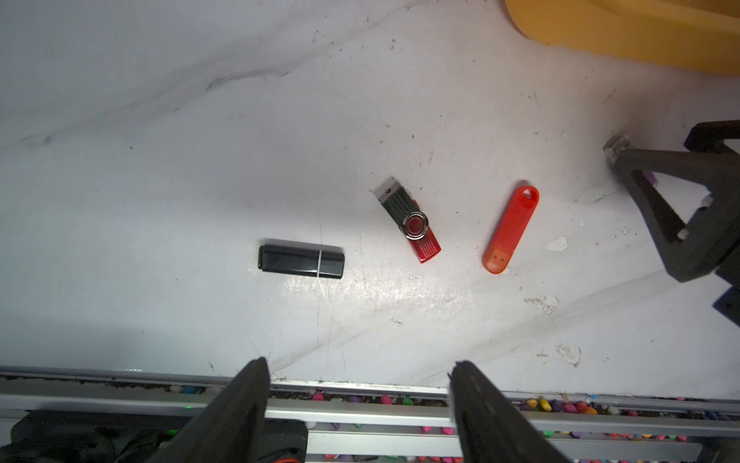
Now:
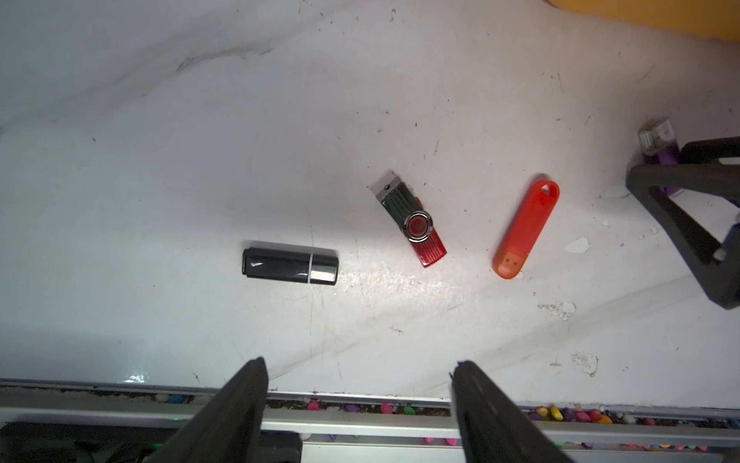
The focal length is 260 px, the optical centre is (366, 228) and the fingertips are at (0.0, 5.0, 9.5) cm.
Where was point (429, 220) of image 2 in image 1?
[425, 220]
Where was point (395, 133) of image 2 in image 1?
[395, 144]
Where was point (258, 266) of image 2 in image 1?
[272, 261]
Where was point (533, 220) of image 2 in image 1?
[517, 221]
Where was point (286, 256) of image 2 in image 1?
[298, 252]
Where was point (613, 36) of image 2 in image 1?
[580, 63]
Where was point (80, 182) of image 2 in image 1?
[114, 185]
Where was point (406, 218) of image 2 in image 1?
[405, 218]
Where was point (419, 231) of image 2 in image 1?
[416, 230]
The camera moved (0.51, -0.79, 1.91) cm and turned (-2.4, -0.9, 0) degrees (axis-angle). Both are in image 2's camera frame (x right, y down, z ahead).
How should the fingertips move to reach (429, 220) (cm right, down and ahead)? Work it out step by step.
Match in image 1: (425, 220)
Lens distortion: small
Without the rotation = (425, 220) rotated by (2.4, 0.9, 0) degrees = (429, 209)
Parallax in y = 209 - 220 = -11 px
Pixels from centre = 209 - 228 = -19 px
Depth = (focal length * move down - pixels from centre * move ahead) / parallax = (260 * (-0.79) - (-19) * 1.91) / (-11) = (-205.4 - (-36.29)) / (-11) = -169.11 / (-11) = 15.4 cm
Right of the camera = (x - centre x) * depth / focal length = (429 - 366) * 15.4 / 260 = 3.7 cm
Down from the camera = (y - centre y) * depth / focal length = (220 - 228) * 15.4 / 260 = -0.5 cm
From the fingertips = (right, down, depth) - fingertips = (3.7, -0.5, 15.4) - (0.0, 5.0, 9.5) = (3.7, -5.5, 5.9) cm
Would closing now pinch that exact spot? no
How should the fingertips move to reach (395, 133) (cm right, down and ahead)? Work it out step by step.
Match in image 1: (395, 144)
Lens distortion: small
Without the rotation = (395, 144) rotated by (2.4, 0.9, 0) degrees = (400, 132)
Parallax in x = 400 - 395 = 5 px, too small to triangulate
Depth ≈ 15.1 cm
Right of the camera ≈ 1.7 cm
Down from the camera ≈ -5.1 cm
From the fingertips = (right, down, depth) - fingertips = (1.7, -5.1, 15.1) - (0.0, 5.0, 9.5) = (1.7, -10.1, 5.6) cm
Would closing now pinch that exact spot? no
